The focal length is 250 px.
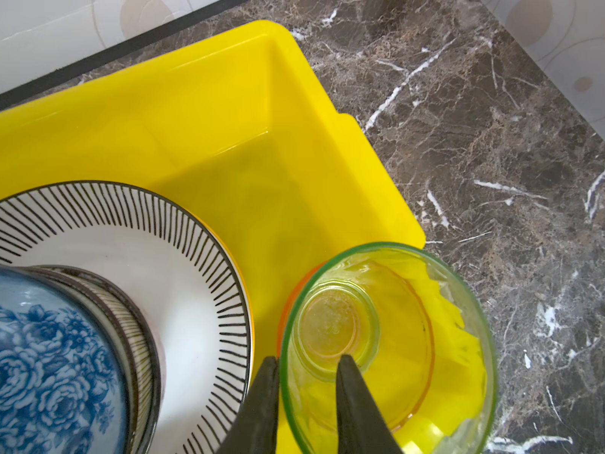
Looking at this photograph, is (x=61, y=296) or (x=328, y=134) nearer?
(x=61, y=296)

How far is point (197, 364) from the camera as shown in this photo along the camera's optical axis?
0.17 metres

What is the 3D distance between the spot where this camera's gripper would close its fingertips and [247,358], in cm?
7.1

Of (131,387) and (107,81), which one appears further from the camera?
(107,81)

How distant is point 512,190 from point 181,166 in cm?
33.4

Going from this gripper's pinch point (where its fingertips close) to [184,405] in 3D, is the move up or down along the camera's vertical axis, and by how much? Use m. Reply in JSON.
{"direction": "down", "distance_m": 0.058}

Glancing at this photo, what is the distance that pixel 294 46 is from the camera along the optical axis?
6.41 inches

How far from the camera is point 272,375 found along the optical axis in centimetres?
8.2

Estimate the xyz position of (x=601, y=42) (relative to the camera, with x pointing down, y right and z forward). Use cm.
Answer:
(-21.6, 37.5, 31.1)

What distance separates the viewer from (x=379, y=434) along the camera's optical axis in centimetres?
6.1

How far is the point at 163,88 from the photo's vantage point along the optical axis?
15.7cm

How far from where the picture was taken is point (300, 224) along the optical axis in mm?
234

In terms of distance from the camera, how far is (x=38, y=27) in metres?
0.24

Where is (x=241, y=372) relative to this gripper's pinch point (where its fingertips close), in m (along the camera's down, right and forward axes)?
(0.030, -0.038, 0.059)

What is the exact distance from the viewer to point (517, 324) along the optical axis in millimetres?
237

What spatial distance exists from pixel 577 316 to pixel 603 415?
0.08 m

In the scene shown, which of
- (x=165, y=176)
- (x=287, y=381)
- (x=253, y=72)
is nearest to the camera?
(x=287, y=381)

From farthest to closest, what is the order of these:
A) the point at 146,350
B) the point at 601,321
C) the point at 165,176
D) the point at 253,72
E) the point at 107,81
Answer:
the point at 601,321
the point at 165,176
the point at 253,72
the point at 107,81
the point at 146,350

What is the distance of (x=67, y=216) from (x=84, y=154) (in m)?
0.04

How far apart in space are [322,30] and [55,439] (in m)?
0.38

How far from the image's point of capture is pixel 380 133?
0.27 metres

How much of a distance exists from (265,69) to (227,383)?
198 millimetres

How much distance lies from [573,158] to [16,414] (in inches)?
19.76

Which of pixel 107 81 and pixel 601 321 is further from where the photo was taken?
pixel 601 321

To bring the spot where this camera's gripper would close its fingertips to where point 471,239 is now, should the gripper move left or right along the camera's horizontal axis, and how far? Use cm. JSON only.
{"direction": "right", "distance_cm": 16.8}

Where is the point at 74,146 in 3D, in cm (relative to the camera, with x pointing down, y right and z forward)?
(-4.6, -13.9, 15.9)

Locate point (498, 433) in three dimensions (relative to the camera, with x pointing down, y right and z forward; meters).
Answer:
(0.166, 0.168, 0.215)
